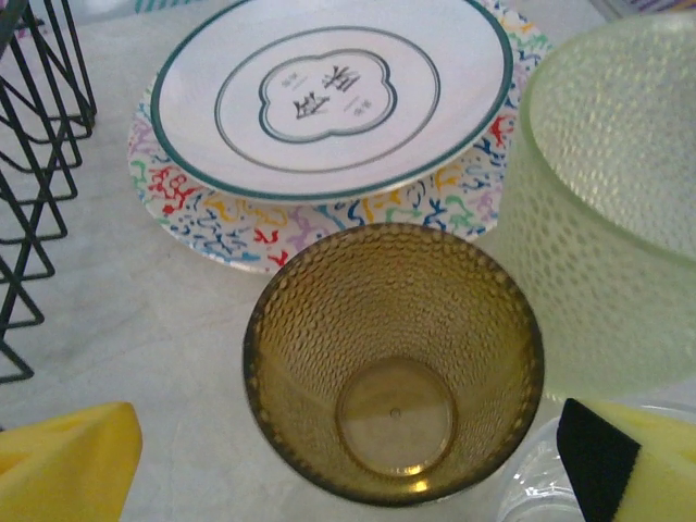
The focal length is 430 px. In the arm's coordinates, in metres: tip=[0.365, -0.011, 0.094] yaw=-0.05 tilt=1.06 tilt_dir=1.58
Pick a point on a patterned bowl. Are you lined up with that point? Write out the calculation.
Patterned bowl: pixel (381, 415)
Spot straight below the gripper: (371, 472)
Gap right in the image ≈ 0.005 m
Gap up in the image ≈ 0.019 m
Image right, in the arm's axes = (cos(yaw), sin(yaw)) = (cos(-0.05), sin(-0.05)) = (0.999, -0.050)
Image up, in the arm's axes = (-sin(yaw), cos(yaw)) = (0.050, 0.999)
Move = gap right · image right + gap up · image up = 0.005 · (0.999, -0.050) + 0.019 · (0.050, 0.999) = (0.006, 0.019) m
Goal = tip + move = (0.365, -0.011) + (0.006, 0.019) = (0.371, 0.008) m
Distance to move = √(0.006² + 0.019²) = 0.01992 m
Lined up (within 0.02 m)? 0.01992 < 0.02, so yes
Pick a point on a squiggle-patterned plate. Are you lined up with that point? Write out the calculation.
Squiggle-patterned plate: pixel (250, 236)
Spot straight below the gripper: (371, 472)
Gap right in the image ≈ -0.053 m
Gap up in the image ≈ 0.104 m
Image right, in the arm's axes = (cos(yaw), sin(yaw)) = (cos(-0.05), sin(-0.05)) = (0.999, -0.050)
Image up, in the arm's axes = (-sin(yaw), cos(yaw)) = (0.050, 0.999)
Move = gap right · image right + gap up · image up = -0.053 · (0.999, -0.050) + 0.104 · (0.050, 0.999) = (-0.048, 0.107) m
Goal = tip + move = (0.365, -0.011) + (-0.048, 0.107) = (0.317, 0.096) m
Distance to move = √((-0.048)² + 0.107²) = 0.117 m
Lined up (within 0.02 m)? 0.117 ≥ 0.02, so no
